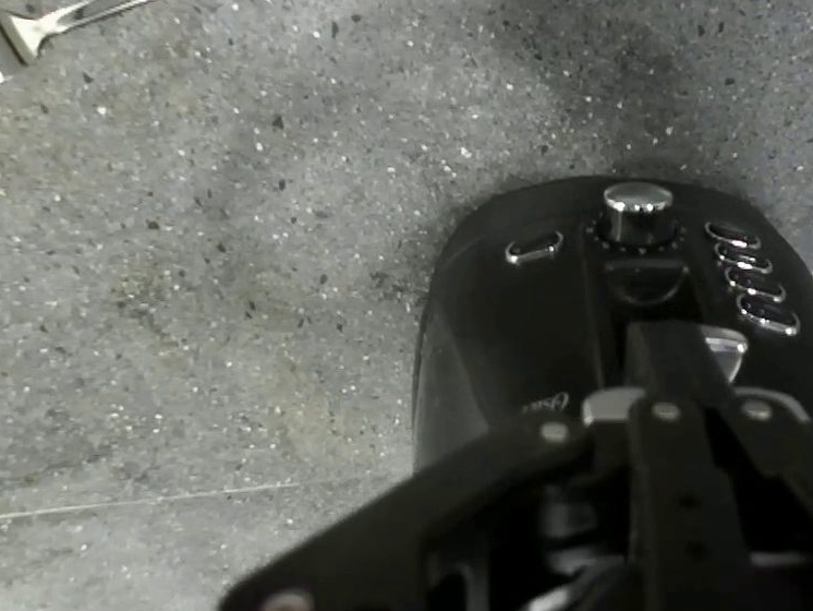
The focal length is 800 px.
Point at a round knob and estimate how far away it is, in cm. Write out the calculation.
Position in the image: (638, 223)
Endpoints: (604, 214), (671, 214)
Apparent size = 671 - 604 = 67 px
Actual size ≈ 2.2 cm
Distance = focal length × actual size / apparent size = 800 × 2.2 / 67 = 26.3 cm
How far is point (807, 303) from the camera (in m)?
0.268
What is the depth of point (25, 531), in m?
0.417
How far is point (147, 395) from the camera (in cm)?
37.1
